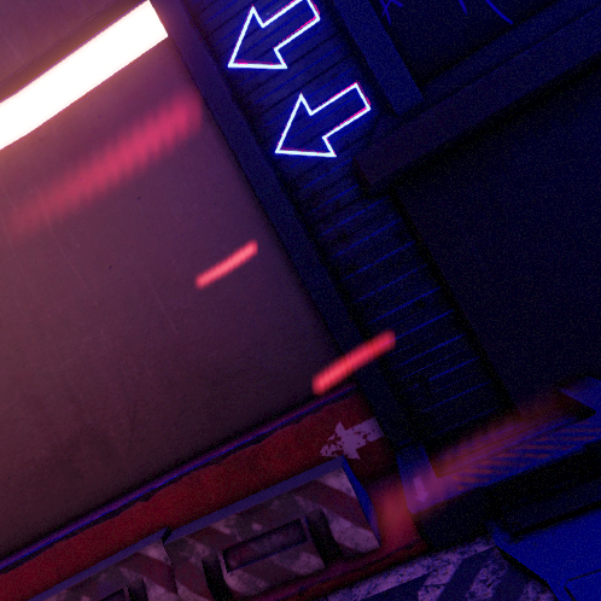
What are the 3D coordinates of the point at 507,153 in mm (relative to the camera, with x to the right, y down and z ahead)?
(2497, -1775, 4855)

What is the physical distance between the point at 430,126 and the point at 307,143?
5.52ft

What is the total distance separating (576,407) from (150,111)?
734 centimetres

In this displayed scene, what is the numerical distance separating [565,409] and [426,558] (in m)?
2.47

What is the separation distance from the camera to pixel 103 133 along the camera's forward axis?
6454 millimetres

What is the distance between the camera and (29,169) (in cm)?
655

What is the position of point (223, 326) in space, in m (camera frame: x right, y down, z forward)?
(-1.28, 0.43, 6.34)

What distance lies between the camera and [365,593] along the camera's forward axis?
3.80 meters

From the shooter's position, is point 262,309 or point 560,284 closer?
point 560,284

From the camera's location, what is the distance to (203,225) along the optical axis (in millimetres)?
6332

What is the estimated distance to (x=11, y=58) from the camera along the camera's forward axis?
6181mm

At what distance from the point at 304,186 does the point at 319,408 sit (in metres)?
3.22

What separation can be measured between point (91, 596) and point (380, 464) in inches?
165

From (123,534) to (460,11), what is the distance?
8.90 meters

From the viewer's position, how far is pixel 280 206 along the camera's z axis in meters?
5.41

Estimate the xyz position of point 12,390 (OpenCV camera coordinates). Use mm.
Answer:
(-5042, 1575, 6474)

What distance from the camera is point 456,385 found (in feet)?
17.7

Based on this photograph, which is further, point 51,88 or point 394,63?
point 51,88

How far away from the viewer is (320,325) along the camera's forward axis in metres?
6.19

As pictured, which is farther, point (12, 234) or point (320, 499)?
point (12, 234)

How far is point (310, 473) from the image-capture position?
449cm

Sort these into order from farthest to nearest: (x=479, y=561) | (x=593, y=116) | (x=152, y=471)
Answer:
(x=152, y=471) > (x=593, y=116) > (x=479, y=561)

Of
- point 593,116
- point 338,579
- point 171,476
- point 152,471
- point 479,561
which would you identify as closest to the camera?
point 479,561
